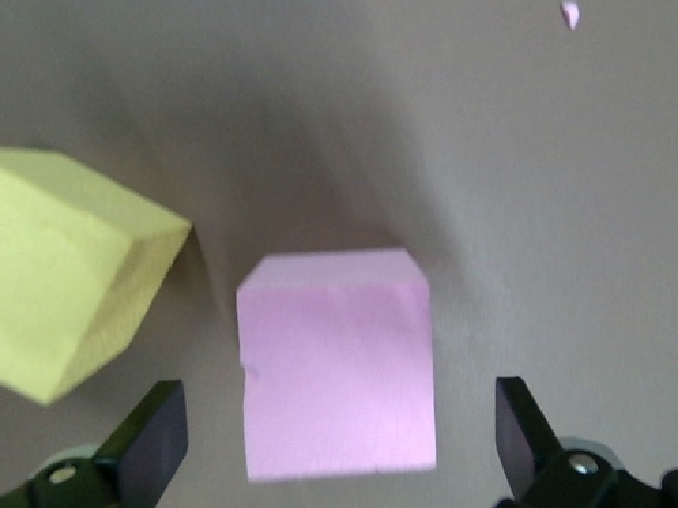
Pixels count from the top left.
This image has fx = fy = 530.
the yellow block at 48,264 relative to gripper	9.1 centimetres to the left, 3.7 centimetres up, 0.4 centimetres forward.
finger-to-pink block at 335,382 gap	0.3 centimetres.
